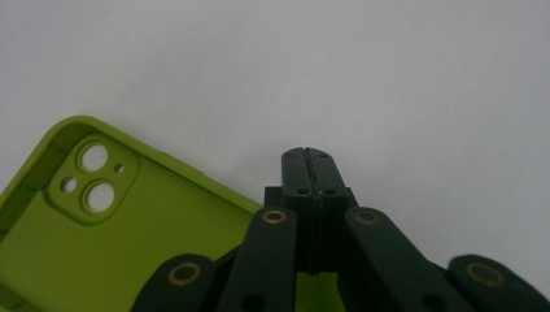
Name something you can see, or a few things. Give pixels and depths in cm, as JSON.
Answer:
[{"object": "green phone case", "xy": [97, 239], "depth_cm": 11.3}]

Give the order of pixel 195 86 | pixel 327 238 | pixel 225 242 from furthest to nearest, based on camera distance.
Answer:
pixel 195 86 → pixel 225 242 → pixel 327 238

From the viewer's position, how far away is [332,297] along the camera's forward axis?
0.312 ft

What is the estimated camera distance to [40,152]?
116 mm

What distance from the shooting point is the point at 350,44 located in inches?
5.22

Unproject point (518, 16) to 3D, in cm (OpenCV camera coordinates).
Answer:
(11.6, -6.6, 13.2)

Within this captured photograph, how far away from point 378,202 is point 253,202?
1.95 inches

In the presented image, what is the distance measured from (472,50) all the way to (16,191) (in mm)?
207

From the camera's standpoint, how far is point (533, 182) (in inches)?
4.37

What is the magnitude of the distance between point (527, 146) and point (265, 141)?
0.109 meters

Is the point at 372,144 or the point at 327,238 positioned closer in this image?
the point at 327,238

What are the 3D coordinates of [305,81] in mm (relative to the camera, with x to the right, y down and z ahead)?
(14, -34, 128)

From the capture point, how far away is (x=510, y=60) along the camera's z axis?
126 millimetres

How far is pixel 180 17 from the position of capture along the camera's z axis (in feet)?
0.464

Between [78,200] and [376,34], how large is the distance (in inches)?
6.03

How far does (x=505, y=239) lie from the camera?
0.106 metres

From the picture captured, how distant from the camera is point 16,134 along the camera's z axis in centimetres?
12.8

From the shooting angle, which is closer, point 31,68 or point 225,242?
point 225,242
